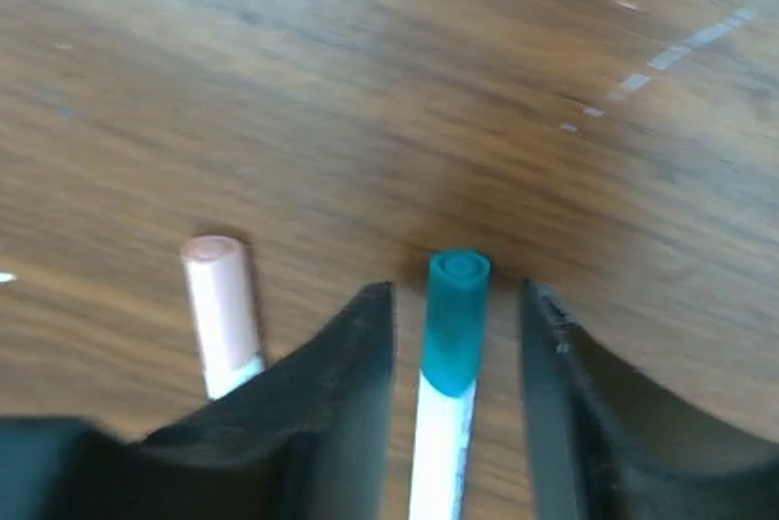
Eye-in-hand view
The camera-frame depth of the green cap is 15 cm.
